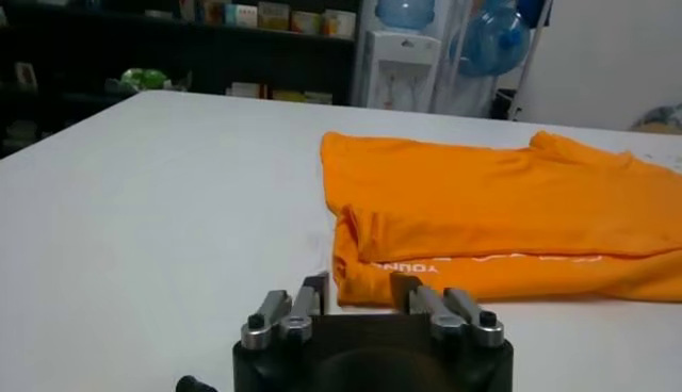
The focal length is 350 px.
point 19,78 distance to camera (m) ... 1.737
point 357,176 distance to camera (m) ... 0.380
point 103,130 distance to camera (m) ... 0.432
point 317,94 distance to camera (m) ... 1.847
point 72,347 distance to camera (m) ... 0.179
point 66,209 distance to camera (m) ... 0.281
